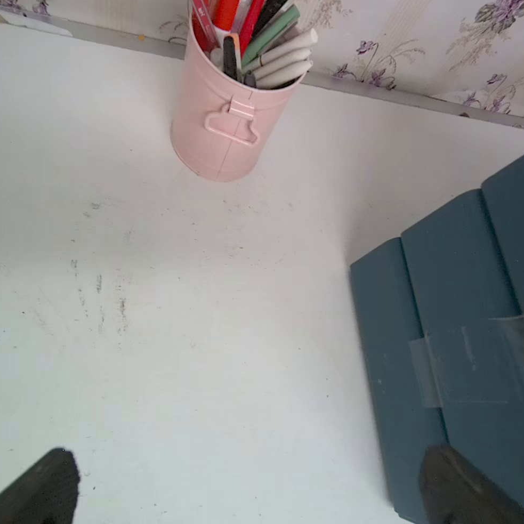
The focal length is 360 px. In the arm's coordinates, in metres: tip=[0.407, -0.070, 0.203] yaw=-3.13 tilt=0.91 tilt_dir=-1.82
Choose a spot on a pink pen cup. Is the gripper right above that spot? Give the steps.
Pink pen cup: at (224, 118)
Going straight down, the gripper lands at: (170, 435)
Gap right in the picture ≈ 0.013 m
Gap up in the picture ≈ 0.210 m
Picture right, in the arm's axes = (cos(yaw), sin(yaw)) = (cos(-3.13), sin(-3.13)) = (-1.000, -0.012)
Picture up, in the arm's axes = (-sin(yaw), cos(yaw)) = (0.012, -1.000)
Move = gap right × picture right + gap up × picture up = 0.013 × (-1.000, -0.012) + 0.210 × (0.012, -1.000) = (-0.010, -0.210) m
Target = tip + move = (0.407, -0.070) + (-0.010, -0.210) = (0.397, -0.280) m
Distance to move = √((-0.010)² + (-0.210)²) = 0.210 m
Lined up (within 0.02 m)? 0.210 ≥ 0.02, so no
